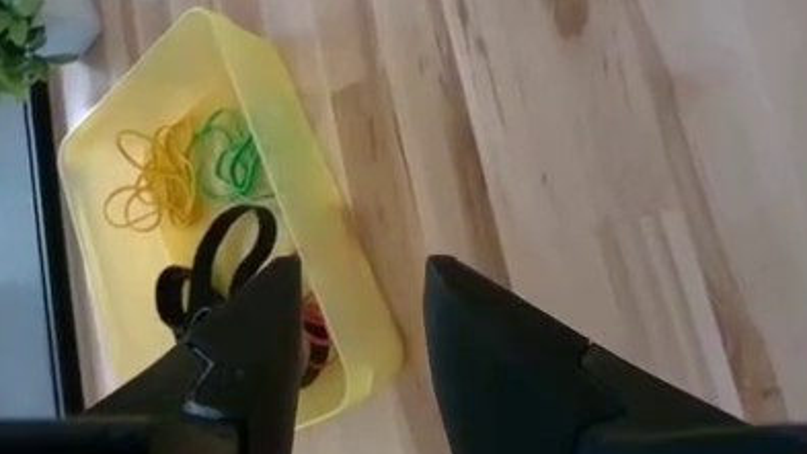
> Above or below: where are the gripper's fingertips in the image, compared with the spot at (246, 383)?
above
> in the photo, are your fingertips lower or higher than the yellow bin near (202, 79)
lower
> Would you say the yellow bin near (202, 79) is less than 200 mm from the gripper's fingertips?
no
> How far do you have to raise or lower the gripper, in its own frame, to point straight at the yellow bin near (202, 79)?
41 mm down
